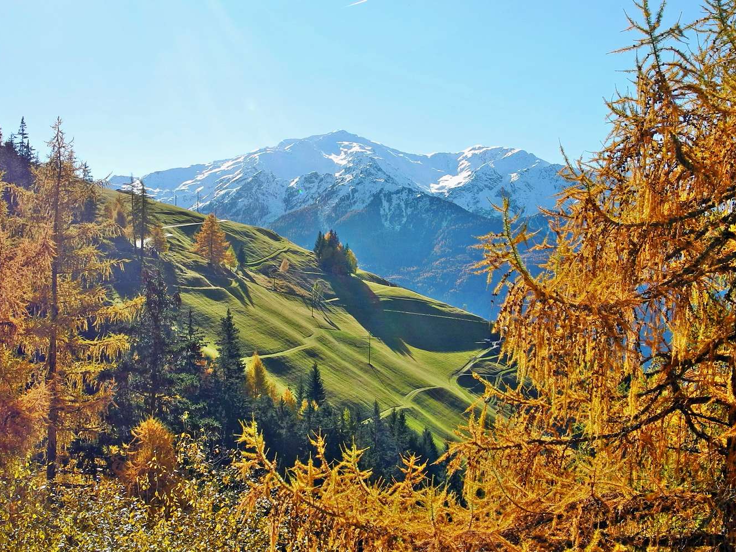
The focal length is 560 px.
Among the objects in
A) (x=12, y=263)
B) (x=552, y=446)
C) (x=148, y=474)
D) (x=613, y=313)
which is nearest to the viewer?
(x=613, y=313)

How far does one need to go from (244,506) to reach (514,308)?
151 inches

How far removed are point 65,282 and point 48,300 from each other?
115 centimetres

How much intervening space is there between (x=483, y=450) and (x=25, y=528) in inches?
367

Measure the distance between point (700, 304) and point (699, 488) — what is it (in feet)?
6.16

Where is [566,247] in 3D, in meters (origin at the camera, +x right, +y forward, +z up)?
(2.12, 6.11, 0.30)

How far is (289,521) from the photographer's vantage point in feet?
21.2

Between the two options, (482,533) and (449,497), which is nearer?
(482,533)

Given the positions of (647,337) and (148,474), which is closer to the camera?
(647,337)

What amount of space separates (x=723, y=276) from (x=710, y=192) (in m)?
0.92

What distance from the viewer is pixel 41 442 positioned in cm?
2342

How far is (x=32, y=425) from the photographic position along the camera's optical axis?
655 inches

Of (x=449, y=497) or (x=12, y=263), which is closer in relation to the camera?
(x=449, y=497)

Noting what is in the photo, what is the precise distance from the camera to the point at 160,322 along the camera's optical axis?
40926 mm

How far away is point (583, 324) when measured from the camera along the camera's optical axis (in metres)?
5.33

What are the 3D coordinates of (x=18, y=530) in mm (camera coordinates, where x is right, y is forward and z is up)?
(-6673, 10465, -4861)

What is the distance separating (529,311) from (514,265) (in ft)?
2.37

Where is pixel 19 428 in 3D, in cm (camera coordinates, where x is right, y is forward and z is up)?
(-1037, 1628, -453)

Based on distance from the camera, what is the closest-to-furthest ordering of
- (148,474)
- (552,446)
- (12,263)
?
1. (552,446)
2. (12,263)
3. (148,474)

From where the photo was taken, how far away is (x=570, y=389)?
18.6ft

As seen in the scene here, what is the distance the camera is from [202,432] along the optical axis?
806 inches

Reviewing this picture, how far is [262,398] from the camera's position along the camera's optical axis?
71.7 metres

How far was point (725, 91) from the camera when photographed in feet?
17.7
